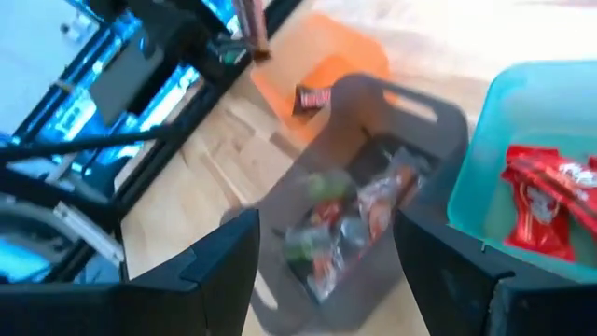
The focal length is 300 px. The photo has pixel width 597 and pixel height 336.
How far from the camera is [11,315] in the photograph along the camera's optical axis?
3.5cm

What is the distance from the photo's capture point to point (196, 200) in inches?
18.89

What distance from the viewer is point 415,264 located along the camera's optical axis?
9.0 centimetres

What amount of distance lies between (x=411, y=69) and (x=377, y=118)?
0.095 meters

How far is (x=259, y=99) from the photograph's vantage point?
0.517 meters

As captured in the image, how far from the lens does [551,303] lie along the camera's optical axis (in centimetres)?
4.7

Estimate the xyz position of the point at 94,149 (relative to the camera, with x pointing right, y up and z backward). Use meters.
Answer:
(-0.369, 0.036, -0.528)

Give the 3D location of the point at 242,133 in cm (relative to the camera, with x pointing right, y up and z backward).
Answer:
(-10.2, 5.9, -49.6)

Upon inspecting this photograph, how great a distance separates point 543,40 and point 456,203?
20.0 cm

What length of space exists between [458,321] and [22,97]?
329.6cm

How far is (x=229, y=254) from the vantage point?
0.072 meters

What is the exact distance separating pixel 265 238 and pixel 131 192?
1.388ft

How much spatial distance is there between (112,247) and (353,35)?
52.6 centimetres

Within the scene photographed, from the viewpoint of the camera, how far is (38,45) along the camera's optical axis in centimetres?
229.8

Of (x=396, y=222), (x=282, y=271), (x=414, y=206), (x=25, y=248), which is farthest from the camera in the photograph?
(x=25, y=248)

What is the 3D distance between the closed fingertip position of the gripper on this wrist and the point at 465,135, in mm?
129

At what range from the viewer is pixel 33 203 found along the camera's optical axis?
51.6 cm

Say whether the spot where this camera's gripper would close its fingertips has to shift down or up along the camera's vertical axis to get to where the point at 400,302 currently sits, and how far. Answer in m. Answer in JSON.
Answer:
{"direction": "down", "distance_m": 0.086}

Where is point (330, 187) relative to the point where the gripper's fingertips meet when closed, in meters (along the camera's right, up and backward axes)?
(0.015, 0.002, -0.183)

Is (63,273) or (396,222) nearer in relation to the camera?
(396,222)

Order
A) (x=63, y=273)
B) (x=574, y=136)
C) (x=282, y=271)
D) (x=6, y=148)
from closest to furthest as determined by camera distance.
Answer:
(x=574, y=136)
(x=282, y=271)
(x=6, y=148)
(x=63, y=273)

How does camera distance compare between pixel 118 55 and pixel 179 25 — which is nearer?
pixel 179 25

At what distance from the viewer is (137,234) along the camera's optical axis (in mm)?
538

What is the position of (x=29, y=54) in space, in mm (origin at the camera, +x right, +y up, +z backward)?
(-2096, 880, -2287)

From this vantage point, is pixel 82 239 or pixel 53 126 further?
pixel 53 126

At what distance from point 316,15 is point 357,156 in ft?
0.688

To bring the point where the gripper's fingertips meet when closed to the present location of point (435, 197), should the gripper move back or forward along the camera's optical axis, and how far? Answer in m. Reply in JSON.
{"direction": "forward", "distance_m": 0.084}
